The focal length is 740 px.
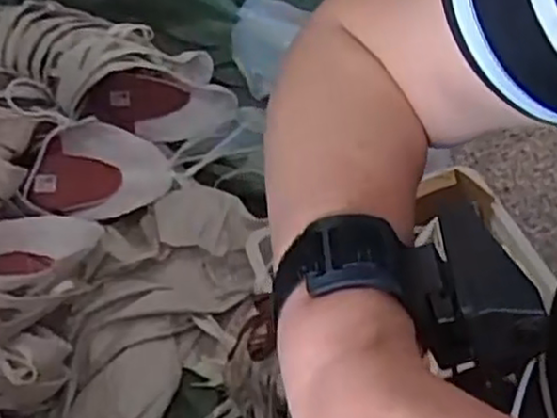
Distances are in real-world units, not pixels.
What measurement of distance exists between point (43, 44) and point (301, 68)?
33.61 inches

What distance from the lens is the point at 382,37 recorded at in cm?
33.2

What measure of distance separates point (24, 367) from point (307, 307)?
59.8cm

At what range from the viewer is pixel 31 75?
1111 millimetres

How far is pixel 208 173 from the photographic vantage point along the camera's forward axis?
1028 mm

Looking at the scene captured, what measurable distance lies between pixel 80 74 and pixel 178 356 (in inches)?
15.43

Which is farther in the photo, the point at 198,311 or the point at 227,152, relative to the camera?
the point at 227,152

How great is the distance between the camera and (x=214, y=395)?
34.66 inches

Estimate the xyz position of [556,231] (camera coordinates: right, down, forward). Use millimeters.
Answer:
(392, 32, 1011)

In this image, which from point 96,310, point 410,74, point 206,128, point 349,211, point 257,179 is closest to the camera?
point 349,211

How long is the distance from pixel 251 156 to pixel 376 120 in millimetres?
738

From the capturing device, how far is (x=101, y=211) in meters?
0.996

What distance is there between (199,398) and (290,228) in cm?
64.0

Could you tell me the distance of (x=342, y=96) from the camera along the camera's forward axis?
0.323m

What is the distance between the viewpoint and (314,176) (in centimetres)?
28.8

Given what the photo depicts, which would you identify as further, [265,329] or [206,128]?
[206,128]

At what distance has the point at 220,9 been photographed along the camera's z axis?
120.5 centimetres

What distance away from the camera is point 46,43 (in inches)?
43.38

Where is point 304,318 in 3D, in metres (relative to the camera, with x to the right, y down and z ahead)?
(0.009, 0.036, 0.243)

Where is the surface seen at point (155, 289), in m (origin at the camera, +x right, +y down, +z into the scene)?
(-0.147, 0.097, 0.917)

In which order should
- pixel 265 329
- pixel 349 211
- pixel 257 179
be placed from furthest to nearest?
1. pixel 257 179
2. pixel 265 329
3. pixel 349 211

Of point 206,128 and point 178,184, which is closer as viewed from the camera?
point 178,184

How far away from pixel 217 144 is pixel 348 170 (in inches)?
29.97
